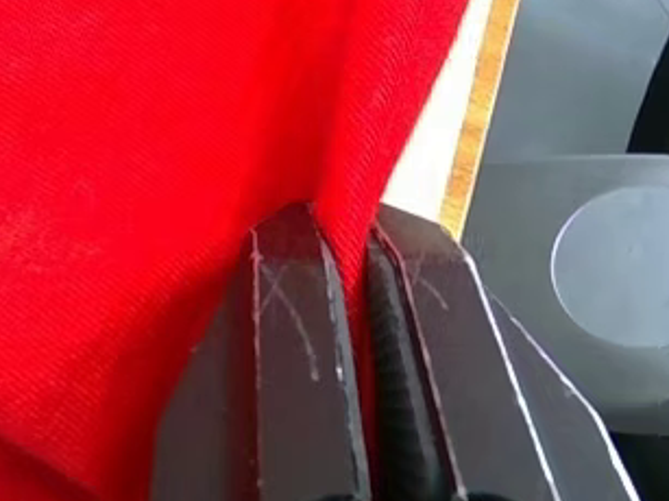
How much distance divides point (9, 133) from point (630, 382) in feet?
0.74

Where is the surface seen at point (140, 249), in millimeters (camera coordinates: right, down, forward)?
(-21, 0, 91)

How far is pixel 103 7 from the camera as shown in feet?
0.32

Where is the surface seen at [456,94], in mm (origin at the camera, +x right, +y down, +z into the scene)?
(18, -23, 129)

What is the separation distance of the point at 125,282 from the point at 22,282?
0.034 ft

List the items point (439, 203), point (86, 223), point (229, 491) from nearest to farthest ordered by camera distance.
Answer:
point (229, 491), point (86, 223), point (439, 203)

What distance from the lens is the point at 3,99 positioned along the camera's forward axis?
0.09 metres

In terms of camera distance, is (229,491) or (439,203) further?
(439,203)

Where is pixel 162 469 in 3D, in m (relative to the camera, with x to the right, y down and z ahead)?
(-0.012, 0.016, 0.063)

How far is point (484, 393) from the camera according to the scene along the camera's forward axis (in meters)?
0.07

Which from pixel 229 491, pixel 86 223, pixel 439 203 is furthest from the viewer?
pixel 439 203

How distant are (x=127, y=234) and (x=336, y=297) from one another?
0.03 metres

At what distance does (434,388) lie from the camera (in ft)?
0.22

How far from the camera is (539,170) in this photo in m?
0.31

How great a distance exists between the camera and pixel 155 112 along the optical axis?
98 millimetres

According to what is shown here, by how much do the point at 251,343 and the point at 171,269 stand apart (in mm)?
25

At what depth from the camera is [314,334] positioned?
69mm

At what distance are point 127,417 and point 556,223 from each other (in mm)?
234

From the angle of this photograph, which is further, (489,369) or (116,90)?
(116,90)

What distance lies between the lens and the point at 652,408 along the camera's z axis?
0.27 m

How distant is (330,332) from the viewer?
0.228 feet
